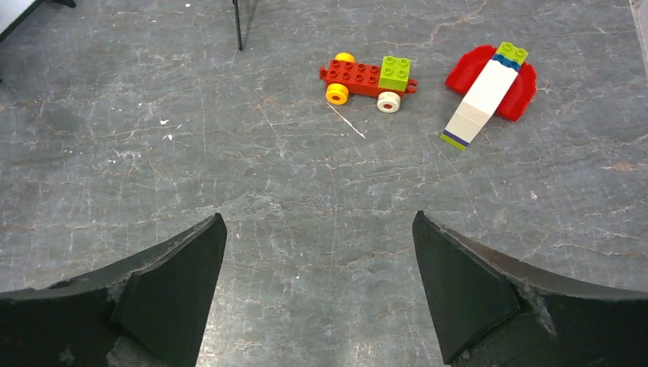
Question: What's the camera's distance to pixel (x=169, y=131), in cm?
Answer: around 41 centimetres

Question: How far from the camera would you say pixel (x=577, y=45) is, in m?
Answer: around 0.44 metres

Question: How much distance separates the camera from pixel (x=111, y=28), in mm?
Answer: around 478 millimetres

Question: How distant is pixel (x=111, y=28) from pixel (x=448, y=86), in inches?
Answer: around 19 inches

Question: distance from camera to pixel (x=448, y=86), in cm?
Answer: around 41 centimetres

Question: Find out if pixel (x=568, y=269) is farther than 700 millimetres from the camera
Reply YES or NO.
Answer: NO

